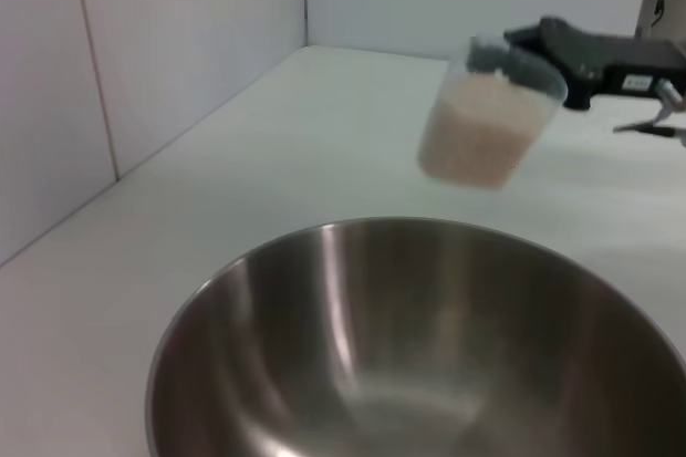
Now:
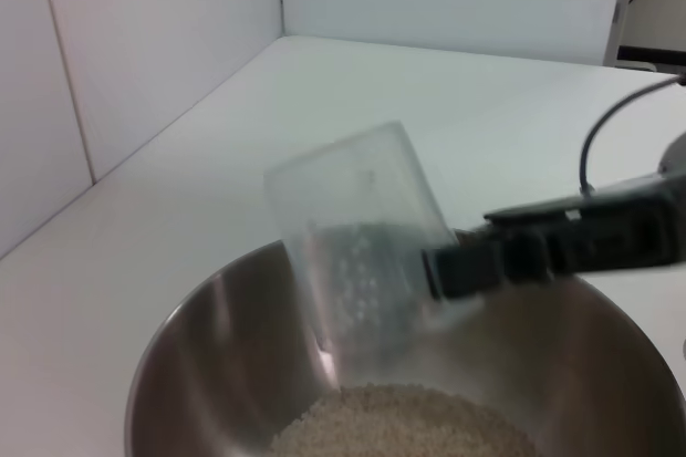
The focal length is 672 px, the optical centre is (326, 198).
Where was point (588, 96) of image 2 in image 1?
[611, 109]
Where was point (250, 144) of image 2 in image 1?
[272, 146]
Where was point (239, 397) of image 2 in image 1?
[258, 384]
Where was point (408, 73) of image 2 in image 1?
[430, 83]
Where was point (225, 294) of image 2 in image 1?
[248, 279]
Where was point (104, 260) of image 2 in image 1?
[125, 252]
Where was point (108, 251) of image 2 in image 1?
[130, 244]
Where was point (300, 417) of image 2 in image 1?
[318, 409]
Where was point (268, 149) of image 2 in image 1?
[289, 152]
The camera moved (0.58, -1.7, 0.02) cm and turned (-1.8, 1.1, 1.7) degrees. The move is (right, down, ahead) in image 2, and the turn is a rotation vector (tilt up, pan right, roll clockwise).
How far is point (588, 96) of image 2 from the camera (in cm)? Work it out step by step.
Match in image 1: (611, 109)
Lens distortion: small
Without the rotation = (611, 109) rotated by (1.8, -1.1, -1.7) degrees = (594, 80)
Shift in y = 80 - 96 = -16 px
Pixels from centre = 80 - 198 = -118 px
Depth = (focal length * move down - pixels from centre * move ahead) / shift = (672 * (-1.7) - (-118) * 0.02) / (-16) = (-1142.4 - (-2.36)) / (-16) = -1140.04 / (-16) = 71.3 cm
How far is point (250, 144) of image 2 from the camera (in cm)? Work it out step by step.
Match in image 1: (272, 146)
Lens distortion: small
Without the rotation = (272, 146) rotated by (1.8, -1.1, -1.7) degrees = (257, 126)
Shift in y = 126 - 144 = -18 px
Pixels from centre = 126 - 198 = -72 px
Depth = (focal length * move down - pixels from centre * move ahead) / shift = (672 * (-1.7) - (-72) * 0.02) / (-18) = (-1142.4 - (-1.44)) / (-18) = -1140.96 / (-18) = 63.4 cm
